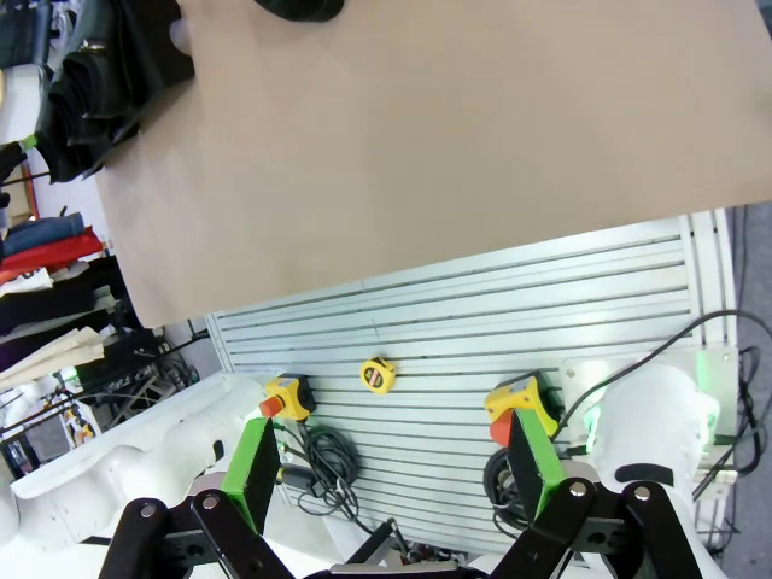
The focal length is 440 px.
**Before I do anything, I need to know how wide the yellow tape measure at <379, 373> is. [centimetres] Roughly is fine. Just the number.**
6

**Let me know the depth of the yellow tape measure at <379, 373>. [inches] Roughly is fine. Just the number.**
28

